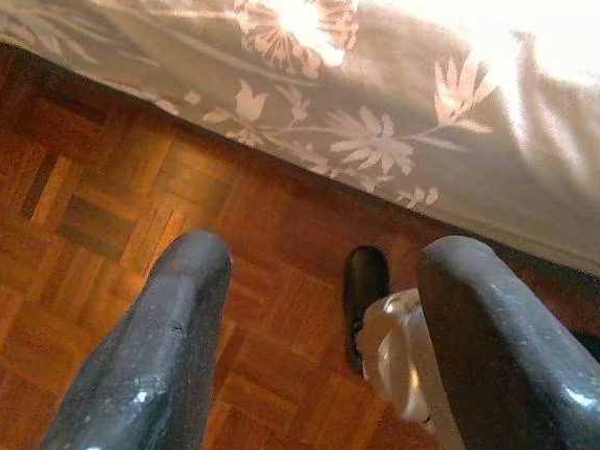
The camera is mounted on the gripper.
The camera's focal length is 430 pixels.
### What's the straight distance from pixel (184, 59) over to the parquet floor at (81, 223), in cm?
50.7 cm

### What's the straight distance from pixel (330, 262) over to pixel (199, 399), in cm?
63.0 cm

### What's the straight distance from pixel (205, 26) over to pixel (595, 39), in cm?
25.0 cm

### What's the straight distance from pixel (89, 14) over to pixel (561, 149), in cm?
35.7 cm

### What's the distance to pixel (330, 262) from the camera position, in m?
0.697 m

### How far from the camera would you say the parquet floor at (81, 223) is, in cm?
72.6 cm

